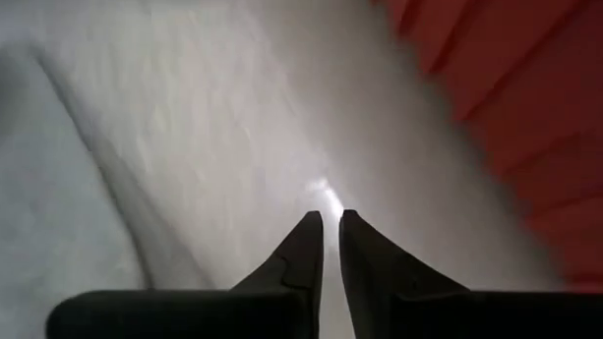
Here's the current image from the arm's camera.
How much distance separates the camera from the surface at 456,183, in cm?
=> about 19.0 centimetres
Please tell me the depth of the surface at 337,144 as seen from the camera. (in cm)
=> about 20.2 centimetres
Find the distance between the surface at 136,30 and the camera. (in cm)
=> about 23.8 centimetres
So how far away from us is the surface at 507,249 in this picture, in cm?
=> about 17.7 centimetres
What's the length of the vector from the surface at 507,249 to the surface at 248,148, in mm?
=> about 162 millimetres
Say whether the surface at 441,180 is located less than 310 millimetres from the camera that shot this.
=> yes
